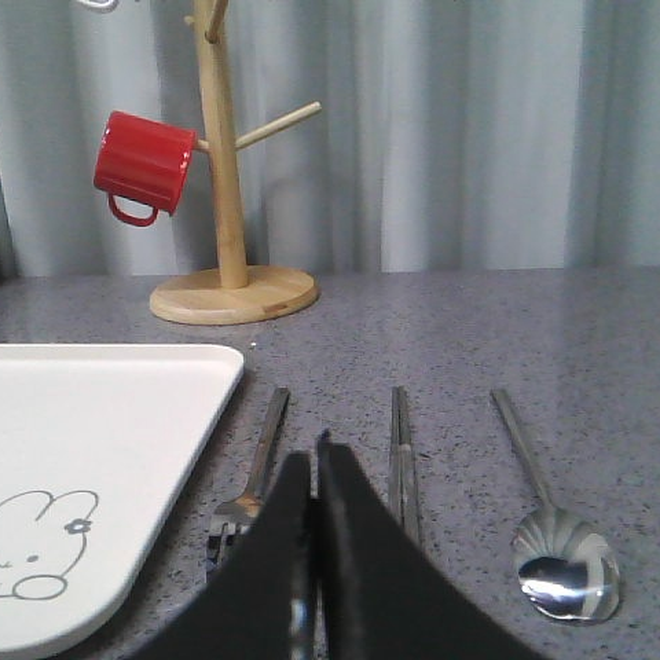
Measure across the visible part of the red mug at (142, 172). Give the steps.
True size ~ 6.6 cm
Edge pixels: (97, 160), (182, 183)
Apparent size = sqrt((182 - 97)**2 + (183 - 160)**2) = 88 px
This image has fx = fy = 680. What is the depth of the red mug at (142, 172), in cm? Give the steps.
Distance from the camera = focal length * true size / apparent size = 680 * 6.6 / 88 = 51.0 cm
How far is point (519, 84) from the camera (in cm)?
61.2
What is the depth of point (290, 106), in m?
0.634
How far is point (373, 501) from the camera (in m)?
0.094
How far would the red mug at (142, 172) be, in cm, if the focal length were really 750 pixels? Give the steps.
Distance from the camera = focal length * true size / apparent size = 750 * 6.6 / 88 = 56.2 cm
